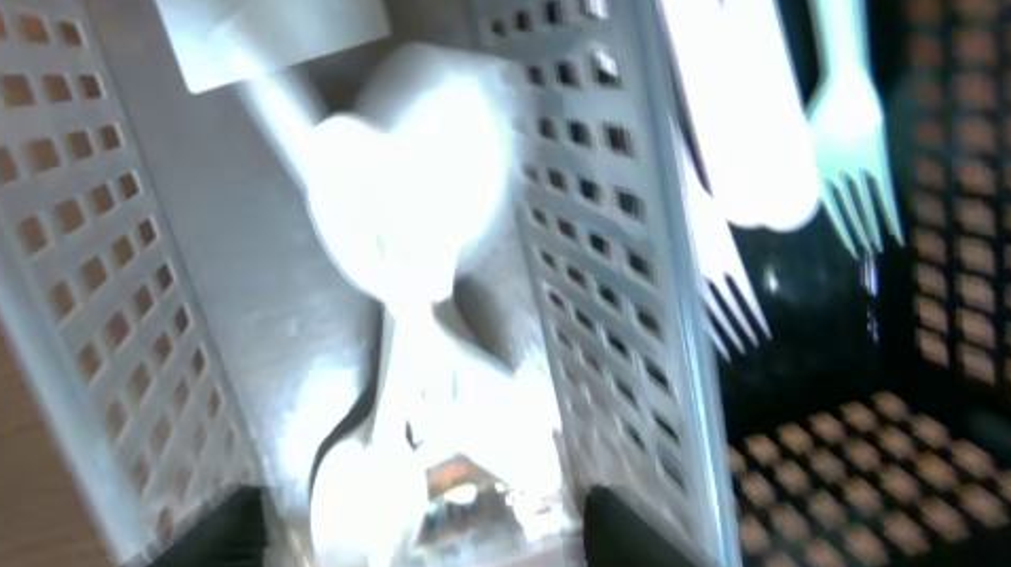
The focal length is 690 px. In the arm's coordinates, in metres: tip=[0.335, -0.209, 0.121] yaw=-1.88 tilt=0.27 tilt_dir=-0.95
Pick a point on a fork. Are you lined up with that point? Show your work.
Fork: at (840, 163)
Going straight down, the gripper lands at: (343, 289)
Gap right in the picture ≈ 0.159 m
Gap up in the picture ≈ 0.040 m
Picture right, in the arm's axes = (cos(yaw), sin(yaw)) = (cos(-1.88), sin(-1.88)) = (-0.304, -0.953)
Picture up, in the arm's axes = (-sin(yaw), cos(yaw)) = (0.953, -0.304)
Move = gap right × picture right + gap up × picture up = 0.159 × (-0.304, -0.953) + 0.040 × (0.953, -0.304) = (-0.010, -0.164) m
Goal = tip + move = (0.335, -0.209) + (-0.010, -0.164) = (0.325, -0.373) m
Distance to move = √((-0.010)² + (-0.164)²) = 0.164 m
Lined up (within 0.02 m)? 0.164 ≥ 0.02, so no
